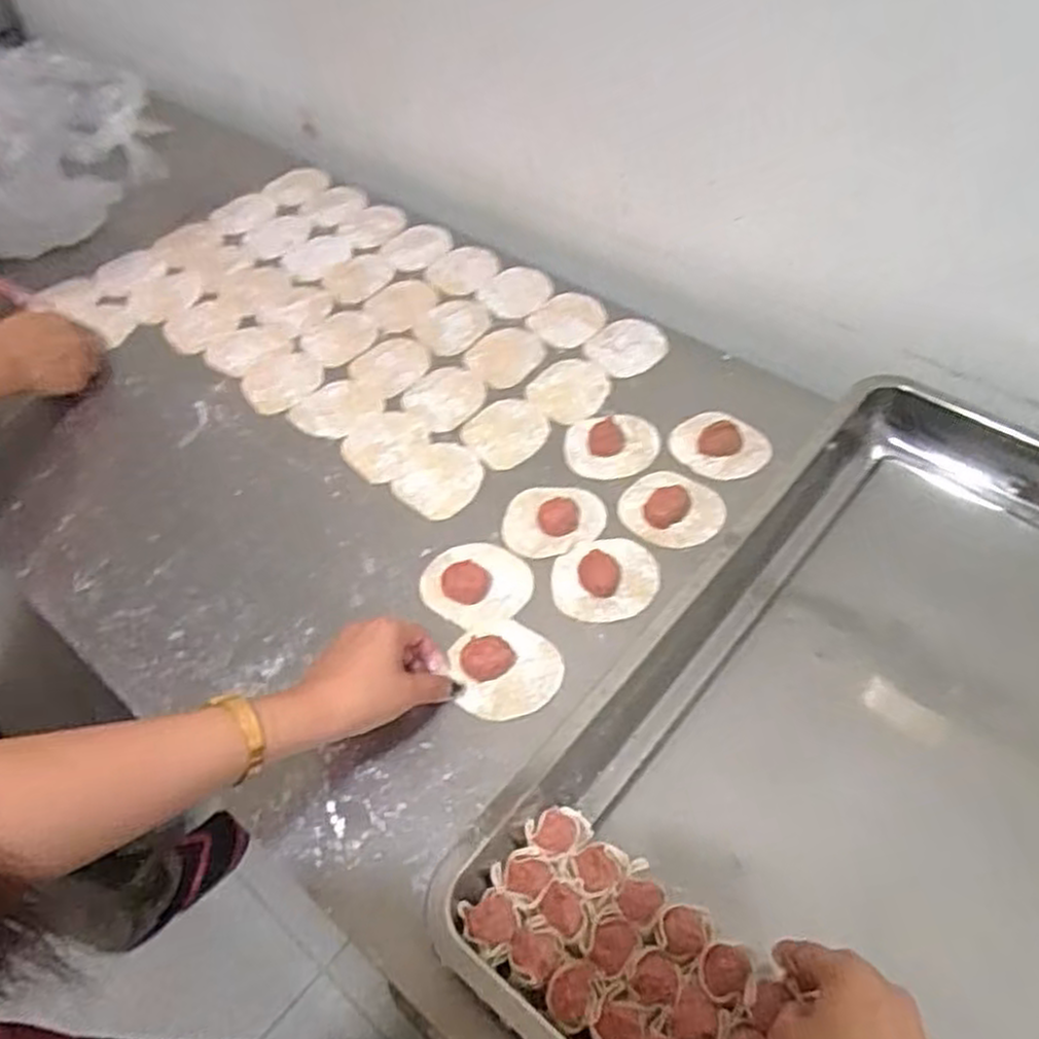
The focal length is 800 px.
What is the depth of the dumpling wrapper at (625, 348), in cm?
82.5
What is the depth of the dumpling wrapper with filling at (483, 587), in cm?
63.5
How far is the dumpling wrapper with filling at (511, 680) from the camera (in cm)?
58.4
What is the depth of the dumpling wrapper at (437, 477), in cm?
71.5
